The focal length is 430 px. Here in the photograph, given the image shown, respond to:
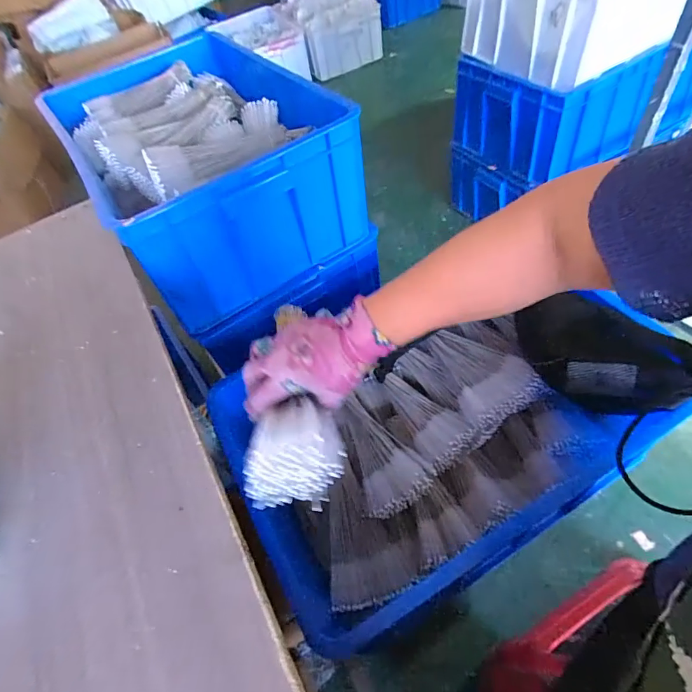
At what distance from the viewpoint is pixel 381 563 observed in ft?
2.05

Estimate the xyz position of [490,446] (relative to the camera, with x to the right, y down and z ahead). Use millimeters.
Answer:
(225, 155, 663)

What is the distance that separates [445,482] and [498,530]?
3.78 inches

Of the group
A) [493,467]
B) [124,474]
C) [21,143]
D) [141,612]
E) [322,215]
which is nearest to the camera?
[141,612]

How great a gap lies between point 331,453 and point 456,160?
1200mm

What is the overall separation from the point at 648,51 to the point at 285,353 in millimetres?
1161

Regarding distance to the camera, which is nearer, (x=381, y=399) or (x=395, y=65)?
(x=381, y=399)

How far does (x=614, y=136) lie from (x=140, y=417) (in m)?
1.29

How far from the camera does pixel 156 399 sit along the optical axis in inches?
17.14

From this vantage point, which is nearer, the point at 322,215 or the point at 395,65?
the point at 322,215

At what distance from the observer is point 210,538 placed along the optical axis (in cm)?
34.6

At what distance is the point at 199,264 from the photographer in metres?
0.66

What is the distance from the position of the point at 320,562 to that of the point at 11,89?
2380mm

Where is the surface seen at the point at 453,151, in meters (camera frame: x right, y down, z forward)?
(0.324, -0.587, 1.291)

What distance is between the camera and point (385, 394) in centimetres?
76.1

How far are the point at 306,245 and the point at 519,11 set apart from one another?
89.0cm

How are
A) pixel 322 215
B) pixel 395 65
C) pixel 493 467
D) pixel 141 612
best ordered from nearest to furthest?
pixel 141 612 → pixel 493 467 → pixel 322 215 → pixel 395 65

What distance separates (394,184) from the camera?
163.4cm

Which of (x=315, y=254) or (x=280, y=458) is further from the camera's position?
(x=315, y=254)

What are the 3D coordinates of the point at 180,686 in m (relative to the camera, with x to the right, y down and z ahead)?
(-0.111, 0.229, 0.287)

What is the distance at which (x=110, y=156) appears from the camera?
28.44 inches

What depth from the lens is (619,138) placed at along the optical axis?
1123 millimetres

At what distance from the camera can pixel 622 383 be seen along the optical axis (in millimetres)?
578
